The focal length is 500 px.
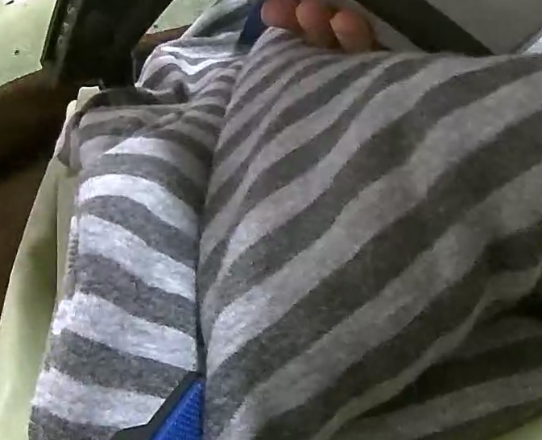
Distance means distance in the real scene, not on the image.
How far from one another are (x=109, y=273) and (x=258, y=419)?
52 millimetres

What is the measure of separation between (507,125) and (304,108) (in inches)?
1.99

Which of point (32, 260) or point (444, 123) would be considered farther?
point (32, 260)

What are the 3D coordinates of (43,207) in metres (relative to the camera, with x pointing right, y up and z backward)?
(-0.115, 0.007, -0.229)

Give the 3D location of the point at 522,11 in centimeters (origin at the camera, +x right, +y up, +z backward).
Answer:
(5.2, 4.7, -9.2)

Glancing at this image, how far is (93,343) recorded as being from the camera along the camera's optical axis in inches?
4.47

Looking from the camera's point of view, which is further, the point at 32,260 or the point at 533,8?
the point at 32,260

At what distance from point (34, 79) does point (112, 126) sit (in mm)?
217

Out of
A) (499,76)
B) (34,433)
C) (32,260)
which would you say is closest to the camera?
(499,76)

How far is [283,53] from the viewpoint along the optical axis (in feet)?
0.495

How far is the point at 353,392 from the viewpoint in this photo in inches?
3.94

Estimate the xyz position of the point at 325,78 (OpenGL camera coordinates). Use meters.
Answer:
(0.012, 0.035, -0.119)

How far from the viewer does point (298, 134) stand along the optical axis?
0.116 m

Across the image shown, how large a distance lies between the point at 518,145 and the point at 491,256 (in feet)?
0.077

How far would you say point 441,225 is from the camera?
0.092 metres

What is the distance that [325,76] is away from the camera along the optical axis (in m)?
0.120

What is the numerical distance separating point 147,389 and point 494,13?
0.389 ft

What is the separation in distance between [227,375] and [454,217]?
0.058 meters

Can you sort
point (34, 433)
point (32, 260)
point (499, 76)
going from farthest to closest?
1. point (32, 260)
2. point (34, 433)
3. point (499, 76)

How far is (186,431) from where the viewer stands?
0.100m

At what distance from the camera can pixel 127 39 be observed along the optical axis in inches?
7.57

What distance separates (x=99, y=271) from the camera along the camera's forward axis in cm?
12.1
